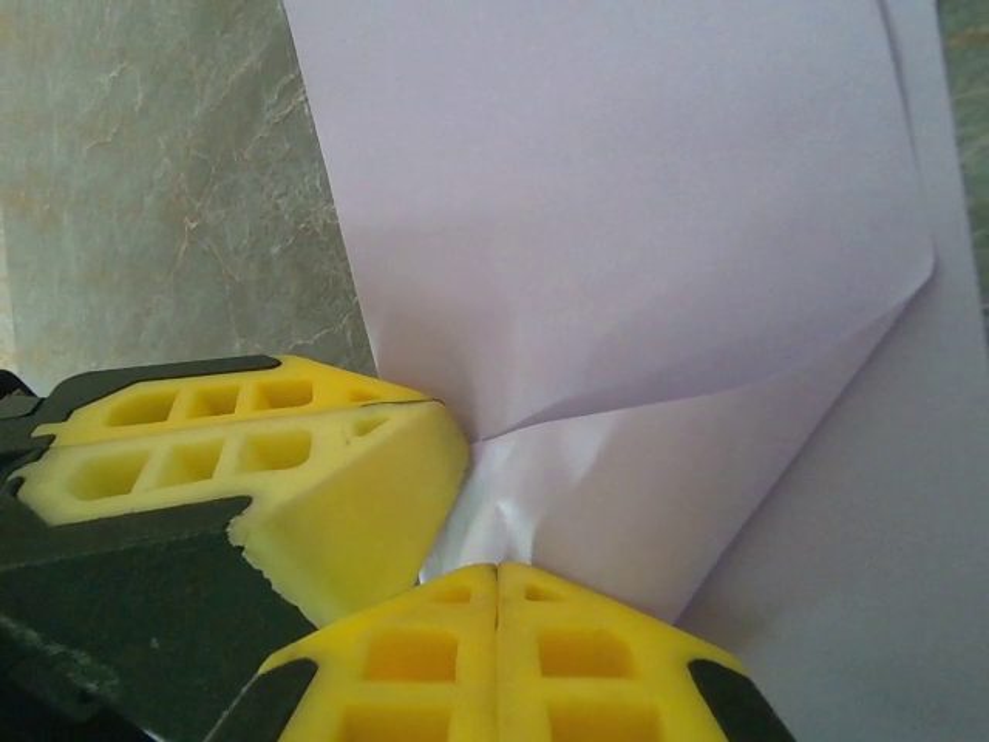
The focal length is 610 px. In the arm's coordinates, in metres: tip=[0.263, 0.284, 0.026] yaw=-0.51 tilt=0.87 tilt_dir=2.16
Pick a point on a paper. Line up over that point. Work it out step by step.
Paper: at (618, 201)
Going straight down, the gripper lands at: (547, 573)
Error right in the picture ~ 0.014 m
Error up in the picture ~ 0.059 m
Picture right, in the arm's axes = (cos(yaw), sin(yaw)) = (cos(-0.51), sin(-0.51)) = (0.873, -0.488)
Picture up, in the arm's axes = (-sin(yaw), cos(yaw)) = (0.488, 0.873)
Move = error right * picture right + error up * picture up = 0.014 * (0.873, -0.488) + 0.059 * (0.488, 0.873) = (0.041, 0.045) m
Goal = tip + move = (0.263, 0.284) + (0.041, 0.045) = (0.304, 0.329) m
Distance to move = sqrt(0.041**2 + 0.045**2) = 0.061 m
Already lined up (within 0.02 m)? 0.061 >= 0.02, so no
